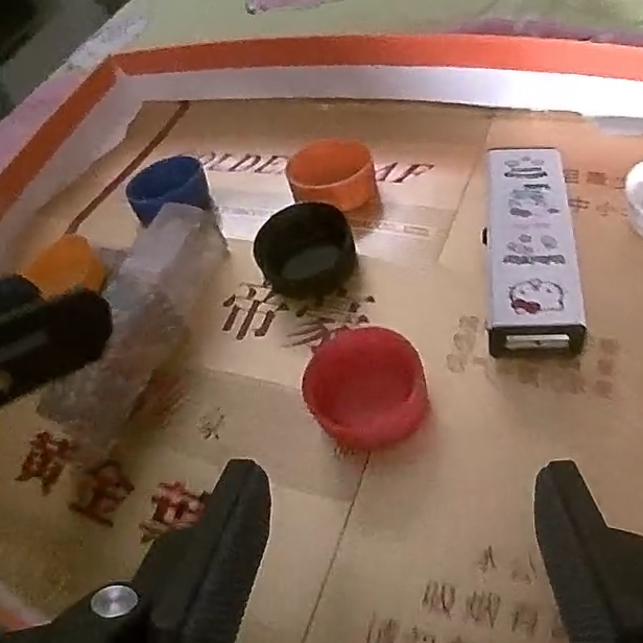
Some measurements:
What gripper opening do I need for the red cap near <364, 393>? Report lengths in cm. 3.0 cm
